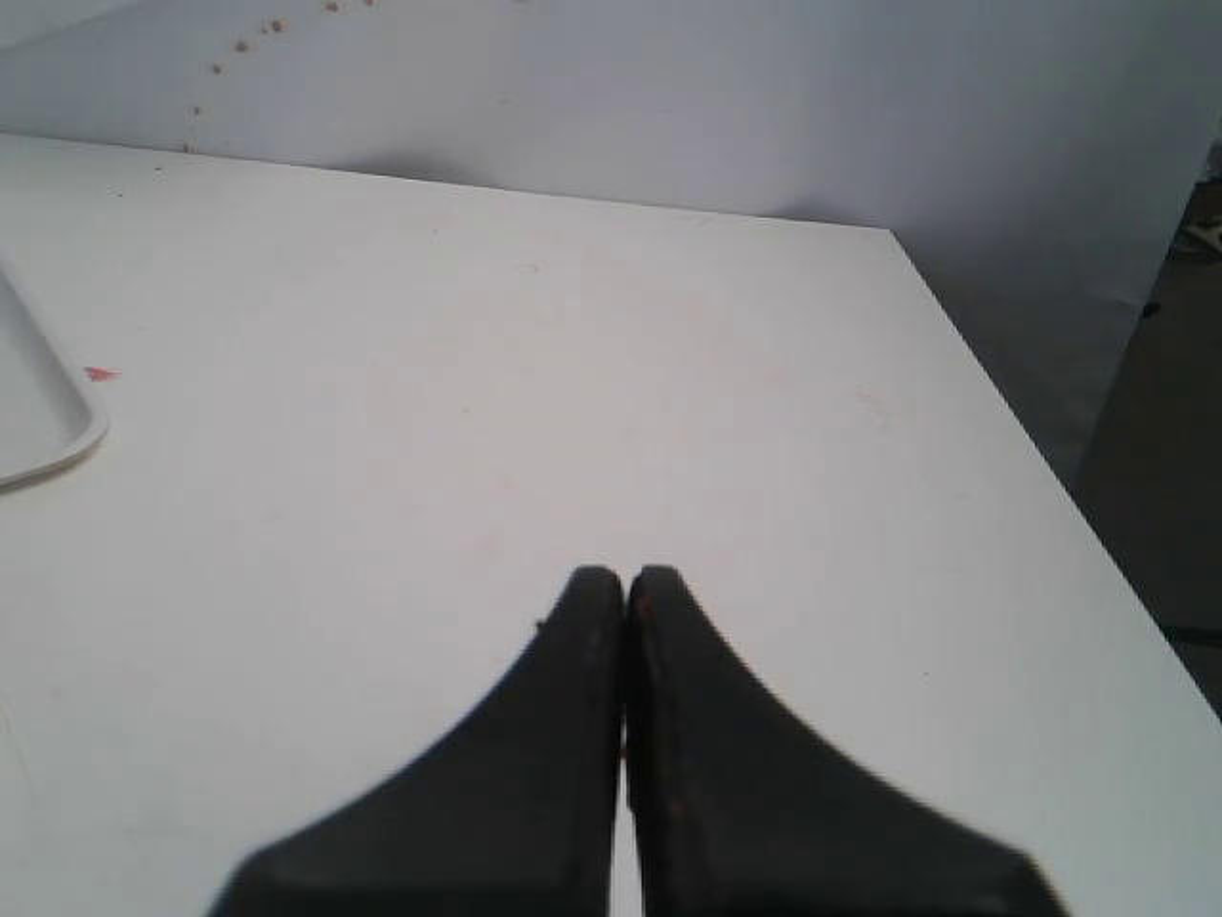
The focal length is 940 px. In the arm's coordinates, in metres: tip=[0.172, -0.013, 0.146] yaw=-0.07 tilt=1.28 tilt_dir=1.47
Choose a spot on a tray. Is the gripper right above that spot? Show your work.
Tray: pixel (37, 421)
Where the gripper would land: below the image
Offset right in the image ≈ -0.224 m
Offset up in the image ≈ 0.250 m
Image right, in the arm's axes = (cos(yaw), sin(yaw)) = (cos(-0.07), sin(-0.07)) = (0.998, -0.070)
Image up, in the arm's axes = (-sin(yaw), cos(yaw)) = (0.070, 0.998)
Move = offset right · image right + offset up · image up = -0.224 · (0.998, -0.070) + 0.250 · (0.070, 0.998) = (-0.206, 0.265) m
Goal = tip + move = (0.172, -0.013) + (-0.206, 0.265) = (-0.034, 0.252) m
Distance to move = √((-0.206)² + 0.265²) = 0.336 m
Lined up (within 0.02 m)? 0.336 ≥ 0.02, so no
